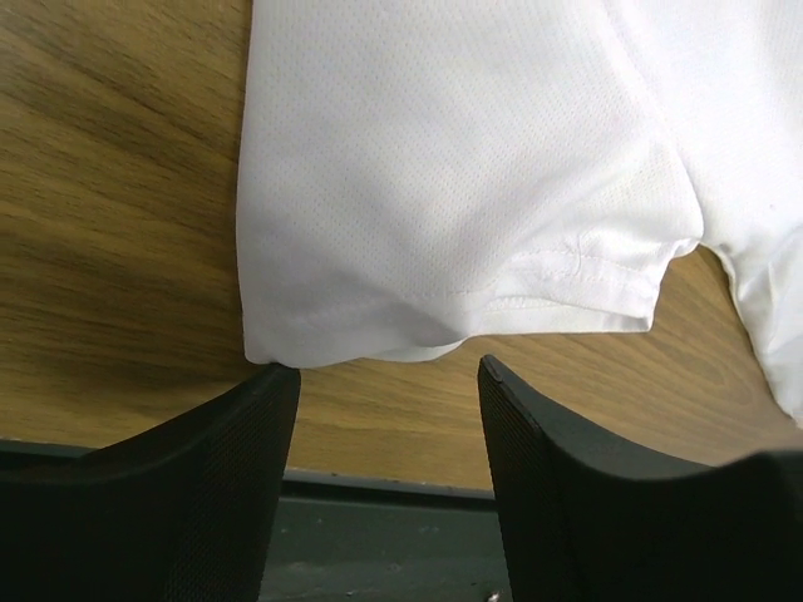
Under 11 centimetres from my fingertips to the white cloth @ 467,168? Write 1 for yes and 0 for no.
1
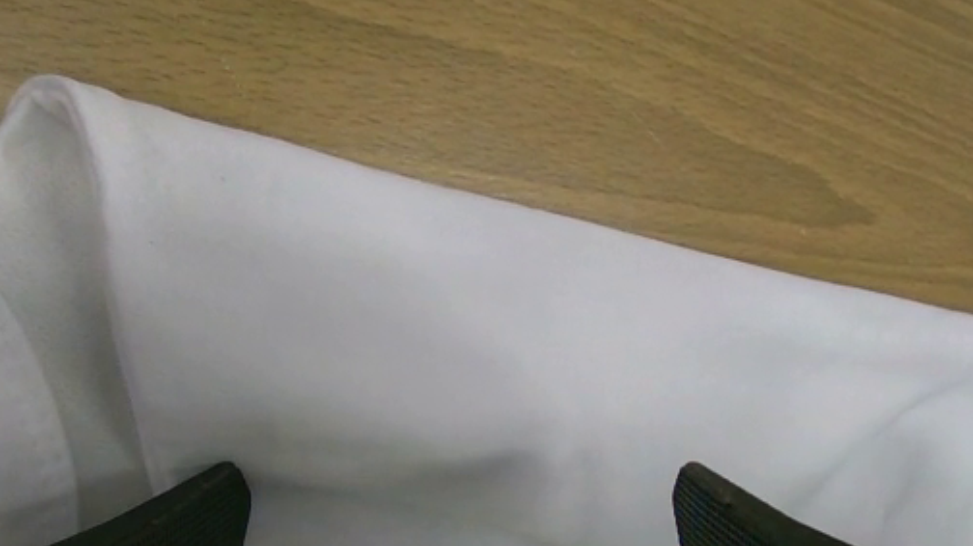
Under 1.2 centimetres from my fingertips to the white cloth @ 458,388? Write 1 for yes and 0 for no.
0
